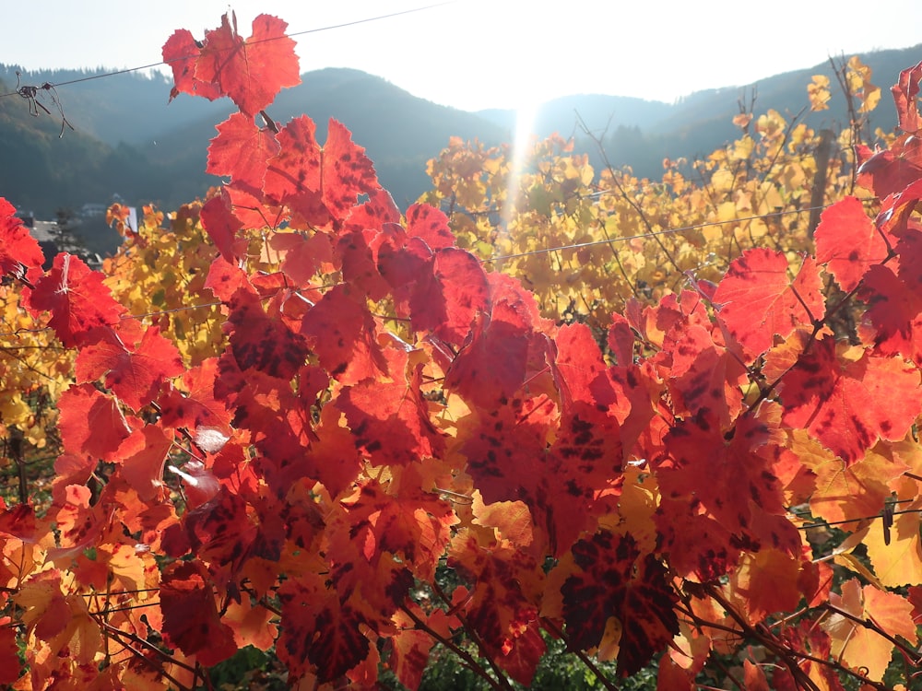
Input: Determine whether point column 733, row 511 is located at a distance greater than 30 cm from the camera. Reply YES or NO.
Output: YES
Input: Determine whether the yellow leaf seen at column 859, row 635 is located at a distance greater than 40 cm from the camera. Reply YES or NO.
Output: YES
Input: Determine whether the red grapevine leaf seen at column 726, row 484 is located at a distance greater than 100 cm from the camera. Reply YES or NO.
Output: NO
Input: Determine whether point column 824, row 392 is located at a distance greater than 40 cm from the camera. Reply YES or NO.
Output: YES
Input: Determine whether point column 515, row 321 is located at a distance greater than 40 cm from the camera. Reply YES or NO.
Output: YES
